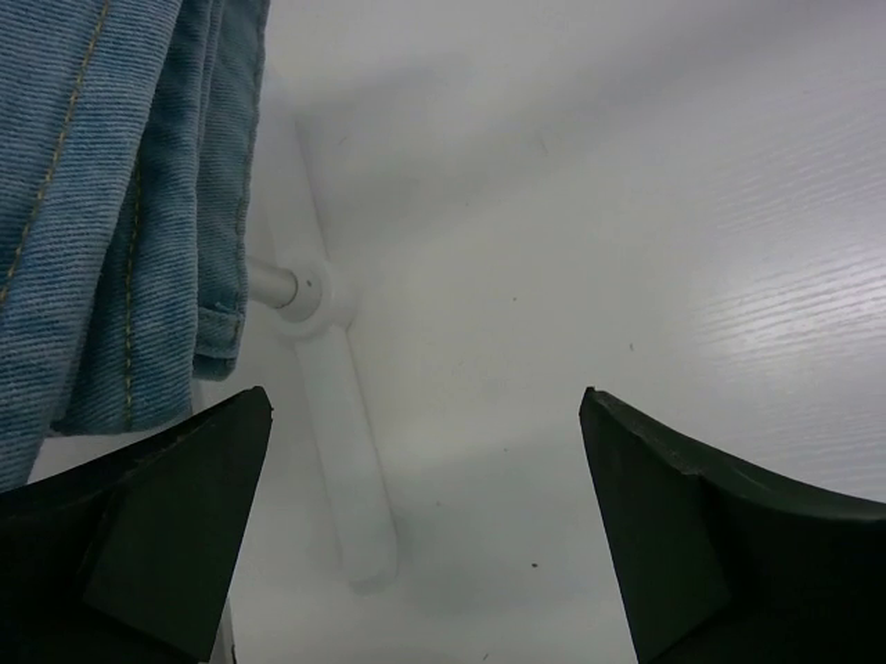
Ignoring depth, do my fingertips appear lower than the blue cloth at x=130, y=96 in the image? yes
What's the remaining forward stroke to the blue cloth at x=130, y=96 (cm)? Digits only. 1.8
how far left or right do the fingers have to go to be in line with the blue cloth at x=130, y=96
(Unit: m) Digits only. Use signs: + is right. -0.053
